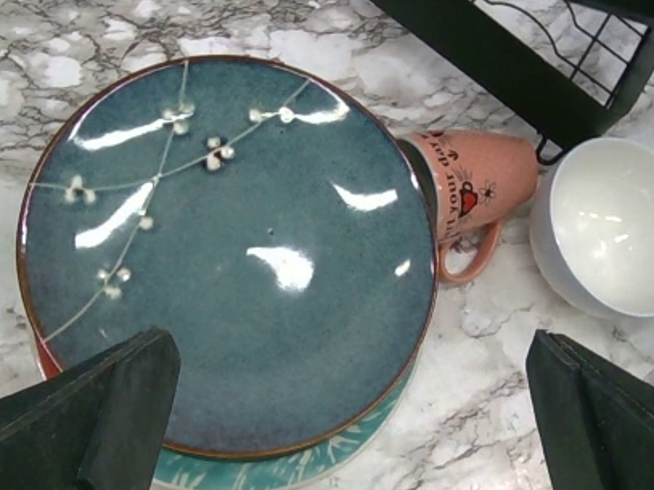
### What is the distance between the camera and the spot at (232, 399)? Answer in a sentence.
Looking through the camera, the spot at (232, 399) is about 31.9 cm away.

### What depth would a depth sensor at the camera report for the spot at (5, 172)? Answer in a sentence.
The camera sees the spot at (5, 172) at a depth of 36.8 cm.

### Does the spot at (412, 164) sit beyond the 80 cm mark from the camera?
No

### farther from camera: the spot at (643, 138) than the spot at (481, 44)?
Yes

